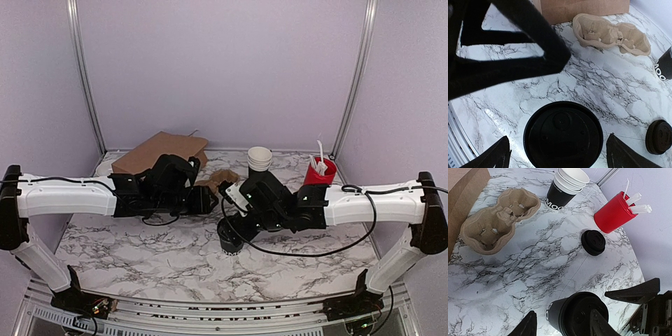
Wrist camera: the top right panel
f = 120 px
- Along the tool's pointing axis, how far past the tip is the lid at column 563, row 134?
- About 1.7cm
